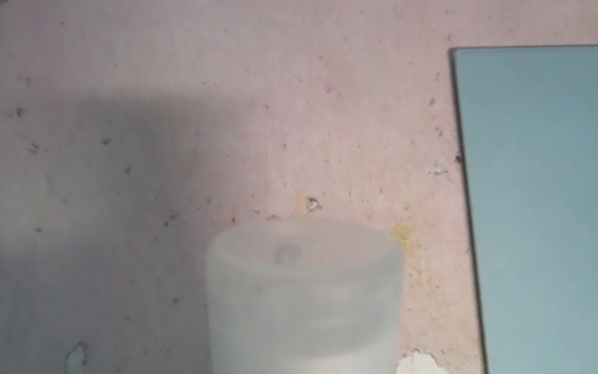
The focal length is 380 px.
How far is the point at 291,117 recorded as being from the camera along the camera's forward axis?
10.6 cm

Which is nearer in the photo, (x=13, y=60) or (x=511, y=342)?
(x=13, y=60)

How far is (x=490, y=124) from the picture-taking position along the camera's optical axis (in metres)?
0.122

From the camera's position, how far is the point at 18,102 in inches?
3.52

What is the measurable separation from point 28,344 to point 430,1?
0.133 meters

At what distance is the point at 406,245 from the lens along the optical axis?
109mm

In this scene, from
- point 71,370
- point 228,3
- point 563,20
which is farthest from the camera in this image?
point 563,20

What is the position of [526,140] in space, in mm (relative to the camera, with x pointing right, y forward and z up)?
(70, 125, 11)

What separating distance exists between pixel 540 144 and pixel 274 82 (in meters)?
0.085

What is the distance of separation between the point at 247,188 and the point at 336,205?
0.079ft

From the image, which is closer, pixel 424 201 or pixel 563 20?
pixel 424 201

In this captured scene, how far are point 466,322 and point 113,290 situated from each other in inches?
3.85

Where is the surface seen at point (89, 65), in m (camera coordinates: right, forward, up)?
(-0.048, 0.095, 0.025)

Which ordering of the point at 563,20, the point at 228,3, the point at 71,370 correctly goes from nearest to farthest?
the point at 71,370 → the point at 228,3 → the point at 563,20

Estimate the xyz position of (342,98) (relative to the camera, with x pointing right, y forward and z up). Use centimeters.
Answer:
(1.1, 11.1, 2.0)

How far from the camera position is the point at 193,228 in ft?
0.308

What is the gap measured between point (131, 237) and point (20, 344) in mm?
32

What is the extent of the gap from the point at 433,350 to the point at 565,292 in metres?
0.050

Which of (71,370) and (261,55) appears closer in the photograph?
(71,370)

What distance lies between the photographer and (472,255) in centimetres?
11.5

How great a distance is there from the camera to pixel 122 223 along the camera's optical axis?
9.0 cm

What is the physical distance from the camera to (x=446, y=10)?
0.411 feet

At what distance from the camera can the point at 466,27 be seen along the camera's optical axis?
0.414ft
